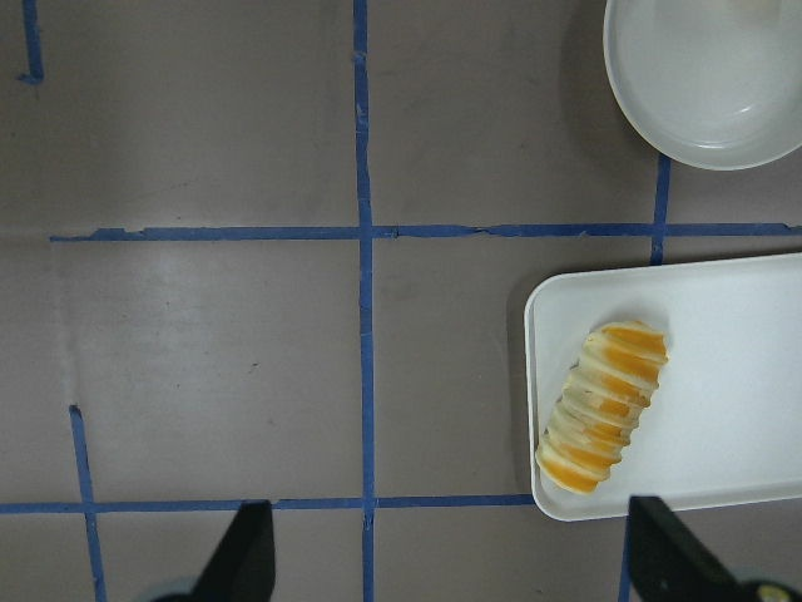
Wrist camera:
- how far do the fingers have to go forward to get to the plate seen at (717, 435)
Give it in mm. Number only.
= 345
- Tell me whether the plate seen at (717, 435) is left or right of the end effector.
= right
